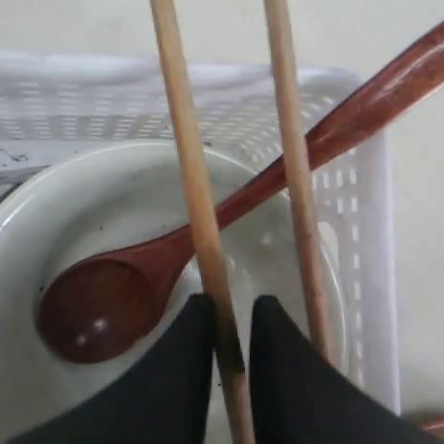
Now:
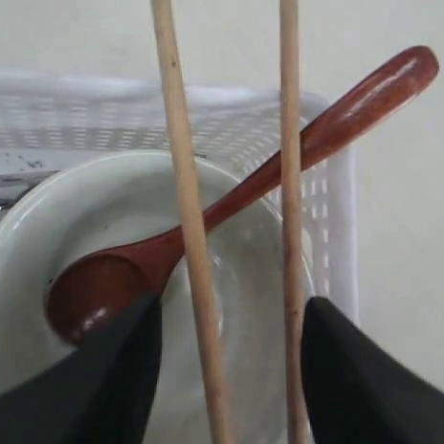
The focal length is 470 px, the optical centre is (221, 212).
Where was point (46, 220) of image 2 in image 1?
[33, 224]
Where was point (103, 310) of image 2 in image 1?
[102, 321]
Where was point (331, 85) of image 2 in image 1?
[345, 63]
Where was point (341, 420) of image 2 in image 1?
on the gripper
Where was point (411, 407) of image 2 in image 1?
on the gripper
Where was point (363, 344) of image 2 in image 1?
on the gripper
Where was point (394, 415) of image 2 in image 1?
on the gripper
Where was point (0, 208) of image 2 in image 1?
out of view
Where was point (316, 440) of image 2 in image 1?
on the gripper
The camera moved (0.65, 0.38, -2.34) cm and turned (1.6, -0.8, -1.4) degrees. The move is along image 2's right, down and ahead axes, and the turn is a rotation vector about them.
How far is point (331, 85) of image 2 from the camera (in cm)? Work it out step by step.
Match in image 1: (345, 63)
Lens distortion: small
Without the rotation = (345, 63) rotated by (-1.6, 0.8, 1.4) degrees = (354, 80)
Shift in x = 354 - 331 = 23 px
Pixels from centre = 354 - 221 = 133 px
Depth = (focal length × move right - pixels from centre × move ahead) / shift = (470 × 0.65 - 133 × (-2.34)) / 23 = (305.5 - (-311.22)) / 23 = 616.72 / 23 = 26.8 cm
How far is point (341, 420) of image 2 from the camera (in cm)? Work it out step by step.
Match in image 1: it moves with the camera, so can't triangulate
Depth ≈ 8.7 cm
